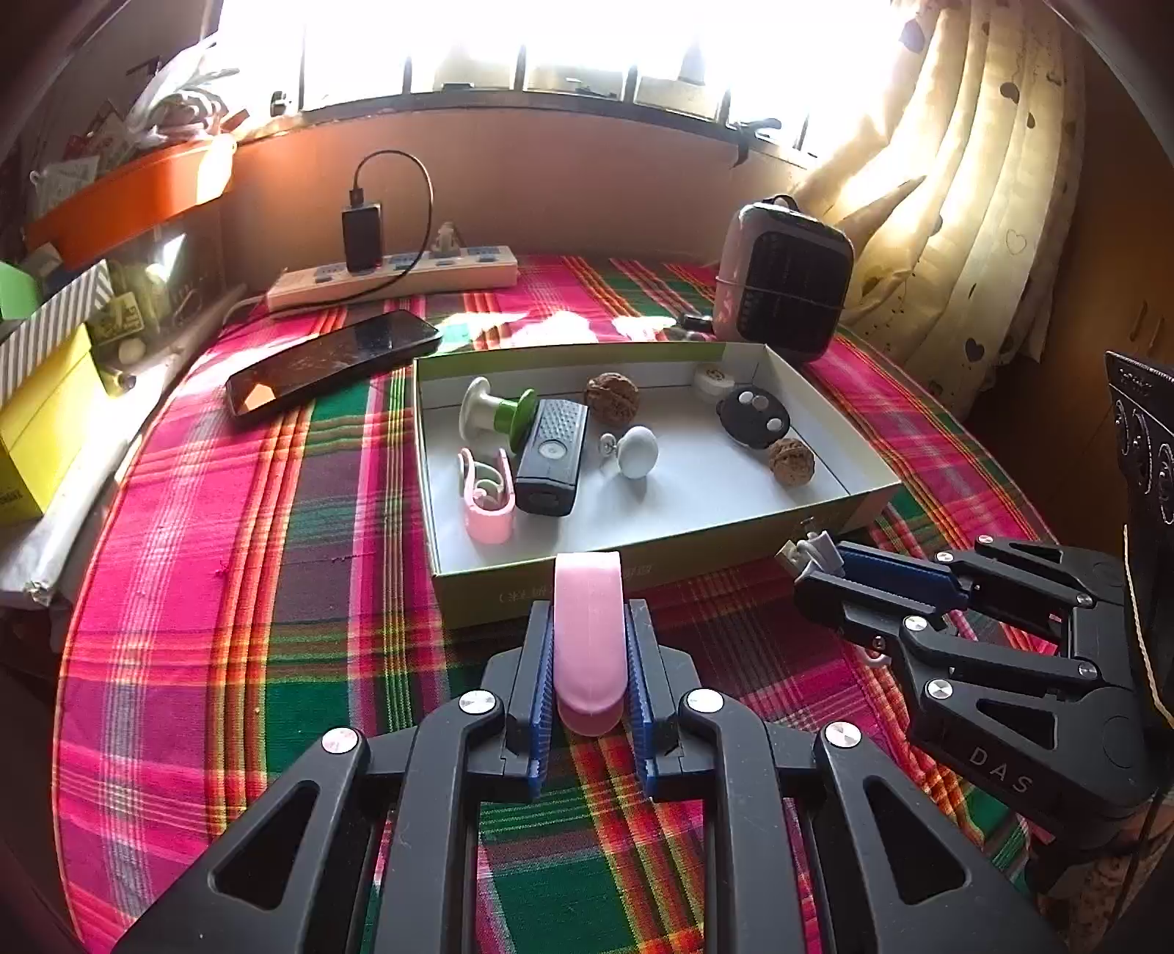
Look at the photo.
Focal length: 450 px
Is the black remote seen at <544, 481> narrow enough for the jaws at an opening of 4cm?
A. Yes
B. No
A.
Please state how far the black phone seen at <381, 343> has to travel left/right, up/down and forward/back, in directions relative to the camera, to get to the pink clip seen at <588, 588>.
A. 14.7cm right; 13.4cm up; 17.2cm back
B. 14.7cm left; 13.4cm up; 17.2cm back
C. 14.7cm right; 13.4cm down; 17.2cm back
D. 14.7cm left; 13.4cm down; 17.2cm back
C.
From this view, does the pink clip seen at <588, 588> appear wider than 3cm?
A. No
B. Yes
A.
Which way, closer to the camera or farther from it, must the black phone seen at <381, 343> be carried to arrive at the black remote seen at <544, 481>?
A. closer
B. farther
A.
